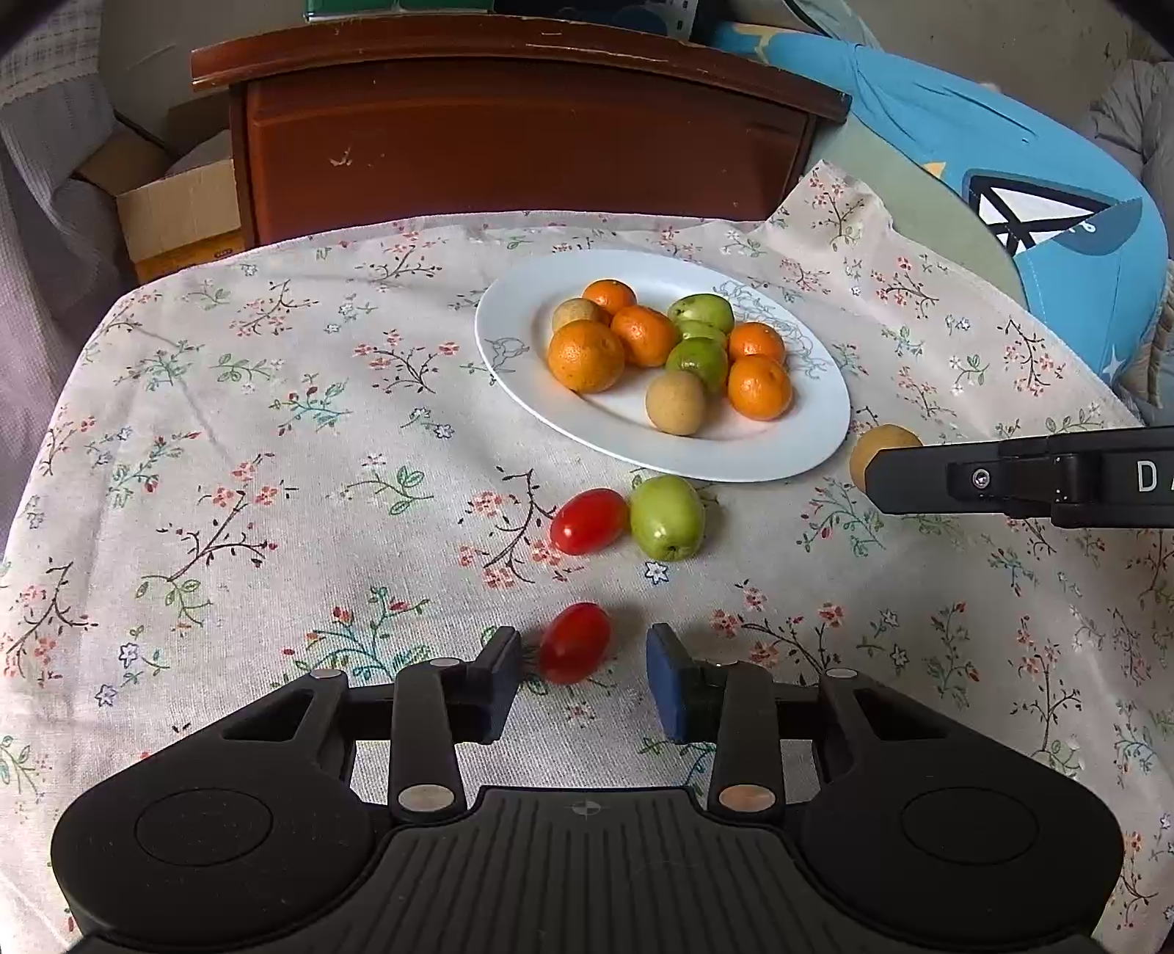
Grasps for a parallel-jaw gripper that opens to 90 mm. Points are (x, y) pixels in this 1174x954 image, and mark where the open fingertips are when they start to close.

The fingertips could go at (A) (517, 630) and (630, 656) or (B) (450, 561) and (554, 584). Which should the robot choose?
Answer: A

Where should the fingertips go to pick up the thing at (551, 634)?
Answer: [[508, 630], [636, 668]]

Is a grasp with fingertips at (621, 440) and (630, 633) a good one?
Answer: No

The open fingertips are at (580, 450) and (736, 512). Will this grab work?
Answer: No

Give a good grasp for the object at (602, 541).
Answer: [[552, 490], [718, 564]]

